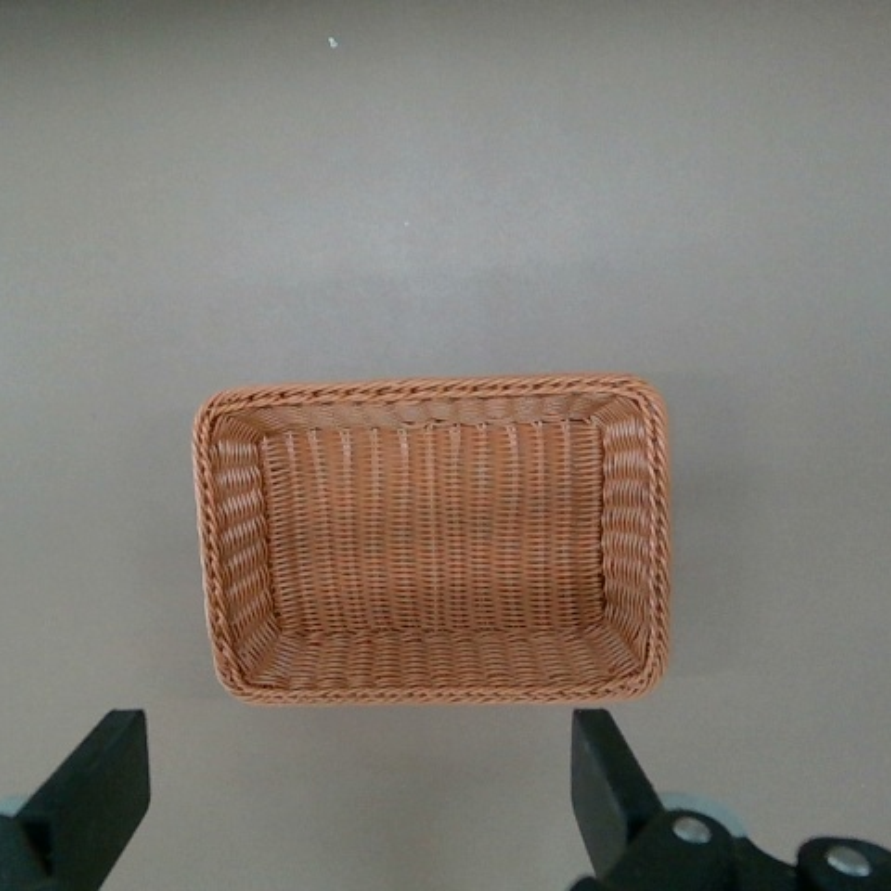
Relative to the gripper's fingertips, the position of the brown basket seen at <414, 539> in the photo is higher.
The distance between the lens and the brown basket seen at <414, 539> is 23.0 inches.
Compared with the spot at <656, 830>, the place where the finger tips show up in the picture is higher.
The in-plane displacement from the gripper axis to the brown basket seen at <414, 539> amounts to 0.6 inches to the right and 1.7 inches down.
